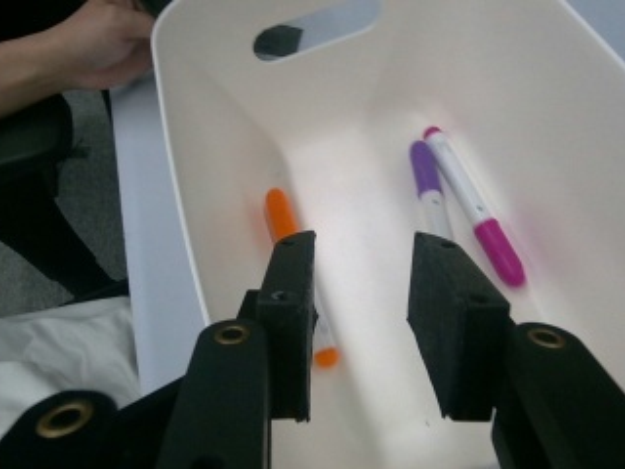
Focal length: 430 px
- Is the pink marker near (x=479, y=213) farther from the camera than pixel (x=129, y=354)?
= no
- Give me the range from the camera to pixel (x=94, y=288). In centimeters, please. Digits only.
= 59.6
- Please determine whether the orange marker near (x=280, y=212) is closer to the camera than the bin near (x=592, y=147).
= no
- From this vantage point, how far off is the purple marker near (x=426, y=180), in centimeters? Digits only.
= 29.8
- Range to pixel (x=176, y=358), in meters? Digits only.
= 0.295
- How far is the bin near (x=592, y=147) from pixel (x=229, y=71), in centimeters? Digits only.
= 21.0
